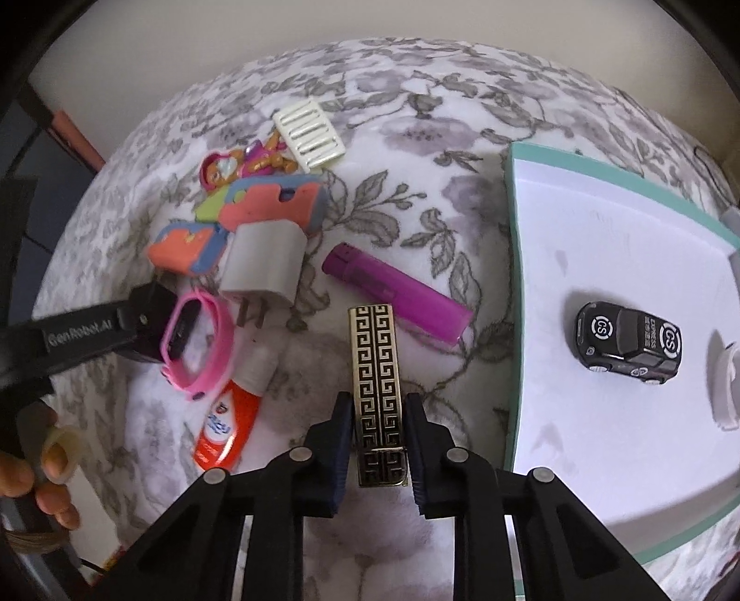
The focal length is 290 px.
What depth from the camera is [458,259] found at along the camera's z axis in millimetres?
149

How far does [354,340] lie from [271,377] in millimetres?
51

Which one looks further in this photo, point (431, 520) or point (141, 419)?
point (141, 419)

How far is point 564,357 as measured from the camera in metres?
0.116

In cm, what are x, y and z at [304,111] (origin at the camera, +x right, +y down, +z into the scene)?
(-4.3, -12.5, 15.5)

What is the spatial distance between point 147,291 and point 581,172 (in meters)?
0.294

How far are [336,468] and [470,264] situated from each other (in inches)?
4.69

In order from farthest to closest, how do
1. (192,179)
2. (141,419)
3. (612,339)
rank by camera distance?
(192,179) → (141,419) → (612,339)

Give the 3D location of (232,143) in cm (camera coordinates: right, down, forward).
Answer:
(-14.2, -16.6, 24.1)

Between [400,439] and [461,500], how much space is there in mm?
48

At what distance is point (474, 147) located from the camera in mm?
179

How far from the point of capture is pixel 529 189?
0.155 m

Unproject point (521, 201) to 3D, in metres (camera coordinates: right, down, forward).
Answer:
(0.094, -0.064, 0.153)

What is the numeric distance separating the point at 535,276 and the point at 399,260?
75 mm

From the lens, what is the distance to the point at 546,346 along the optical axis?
0.121 metres

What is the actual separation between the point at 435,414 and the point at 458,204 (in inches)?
4.78

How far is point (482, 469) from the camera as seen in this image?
66 millimetres

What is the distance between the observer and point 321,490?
6.5 centimetres

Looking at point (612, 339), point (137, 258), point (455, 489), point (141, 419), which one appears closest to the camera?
point (455, 489)

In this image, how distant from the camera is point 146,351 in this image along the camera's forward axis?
13.4 centimetres

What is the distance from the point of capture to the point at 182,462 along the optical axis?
0.430 ft

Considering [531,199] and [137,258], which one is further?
[137,258]

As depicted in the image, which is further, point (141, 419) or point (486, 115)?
point (486, 115)
